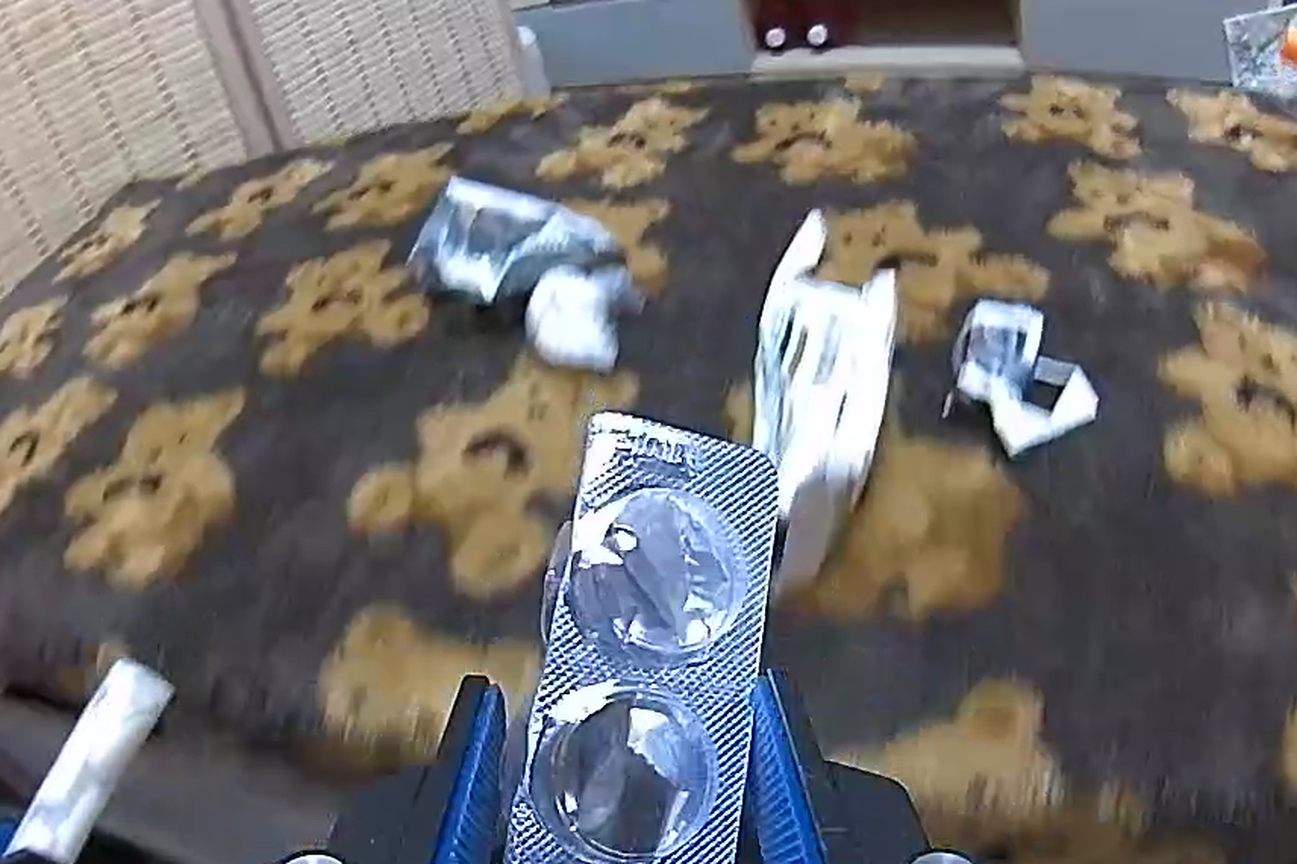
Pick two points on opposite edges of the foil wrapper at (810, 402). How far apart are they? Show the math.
Physical span: about 4.5 cm
Endpoints: (755, 396), (886, 411)
Span in pixels = sqrt((886 - 755)^2 + (411 - 396)^2) = 132 px
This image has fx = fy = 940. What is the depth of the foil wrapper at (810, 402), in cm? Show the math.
Depth = focal length * physical span / span in pixels = 940 * 4.5 / 132 = 32.0 cm
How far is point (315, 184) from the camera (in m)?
0.676
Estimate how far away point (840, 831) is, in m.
0.088
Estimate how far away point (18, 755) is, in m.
0.636
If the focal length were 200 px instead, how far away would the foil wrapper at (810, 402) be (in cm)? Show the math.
Depth = focal length * physical span / span in pixels = 200 * 4.5 / 132 = 6.8 cm
